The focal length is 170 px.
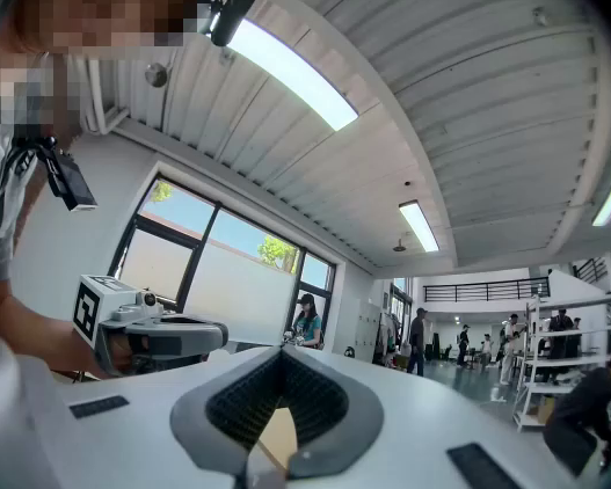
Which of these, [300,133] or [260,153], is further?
[260,153]

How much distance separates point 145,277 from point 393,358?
5418mm

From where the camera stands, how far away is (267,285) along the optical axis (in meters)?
2.641

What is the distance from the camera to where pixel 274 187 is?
2322mm

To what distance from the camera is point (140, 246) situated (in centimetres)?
154.9

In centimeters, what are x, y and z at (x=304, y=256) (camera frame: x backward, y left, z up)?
(-320.2, 1.9, -22.3)

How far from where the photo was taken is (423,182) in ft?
5.759

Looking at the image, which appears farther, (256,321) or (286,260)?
(286,260)

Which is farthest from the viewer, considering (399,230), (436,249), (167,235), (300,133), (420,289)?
(420,289)

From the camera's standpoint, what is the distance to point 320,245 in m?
3.085

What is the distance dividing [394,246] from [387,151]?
2.084m

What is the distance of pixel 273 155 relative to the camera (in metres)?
1.831

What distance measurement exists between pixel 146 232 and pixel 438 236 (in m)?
4.193

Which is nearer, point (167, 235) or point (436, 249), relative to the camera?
point (167, 235)

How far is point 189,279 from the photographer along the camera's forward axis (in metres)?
1.836

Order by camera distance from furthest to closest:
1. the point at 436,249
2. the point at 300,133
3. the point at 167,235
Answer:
the point at 436,249
the point at 167,235
the point at 300,133

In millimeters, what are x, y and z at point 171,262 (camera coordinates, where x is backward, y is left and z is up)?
(-1767, 1638, -196)

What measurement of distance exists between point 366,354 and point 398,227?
236.0 cm

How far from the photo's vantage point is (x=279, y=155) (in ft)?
5.966

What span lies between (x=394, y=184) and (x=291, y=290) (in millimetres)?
2210

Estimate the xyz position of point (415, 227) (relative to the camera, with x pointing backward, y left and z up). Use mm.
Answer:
(-1943, -1307, 214)

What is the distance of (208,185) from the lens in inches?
76.25

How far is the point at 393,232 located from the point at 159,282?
11.295 ft
